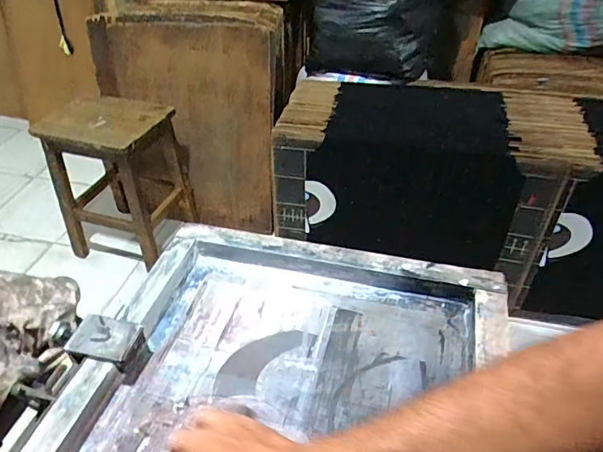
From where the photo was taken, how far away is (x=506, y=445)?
1.015ft

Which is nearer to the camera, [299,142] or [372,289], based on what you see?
[372,289]

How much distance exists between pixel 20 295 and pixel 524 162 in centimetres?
115.1

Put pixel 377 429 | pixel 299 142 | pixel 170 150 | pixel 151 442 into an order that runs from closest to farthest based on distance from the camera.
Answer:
pixel 377 429 → pixel 151 442 → pixel 299 142 → pixel 170 150

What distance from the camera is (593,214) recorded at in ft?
4.20

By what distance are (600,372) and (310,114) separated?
1.16 meters

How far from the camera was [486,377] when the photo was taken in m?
0.33

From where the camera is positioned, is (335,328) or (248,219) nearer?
(335,328)

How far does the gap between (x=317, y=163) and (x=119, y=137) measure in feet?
2.01

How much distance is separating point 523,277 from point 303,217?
2.359 ft

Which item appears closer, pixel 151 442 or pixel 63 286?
pixel 151 442

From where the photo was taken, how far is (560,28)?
1645 millimetres

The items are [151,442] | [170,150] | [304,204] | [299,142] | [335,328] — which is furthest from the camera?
[170,150]

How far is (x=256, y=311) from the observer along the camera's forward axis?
62.4 centimetres

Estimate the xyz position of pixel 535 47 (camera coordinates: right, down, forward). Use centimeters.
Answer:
(83.7, -64.0, 166.5)

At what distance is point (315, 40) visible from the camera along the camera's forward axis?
63.58 inches

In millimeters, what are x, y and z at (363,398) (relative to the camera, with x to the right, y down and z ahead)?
(70, 193, 518)

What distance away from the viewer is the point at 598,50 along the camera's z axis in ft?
5.47

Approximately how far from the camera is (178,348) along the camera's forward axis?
0.58 m

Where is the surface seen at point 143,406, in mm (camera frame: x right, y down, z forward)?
(-181, 206, 522)

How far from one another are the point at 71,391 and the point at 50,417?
0.03 metres

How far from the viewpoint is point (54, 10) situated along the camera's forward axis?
6.855 ft

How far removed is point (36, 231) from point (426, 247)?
61.54 inches
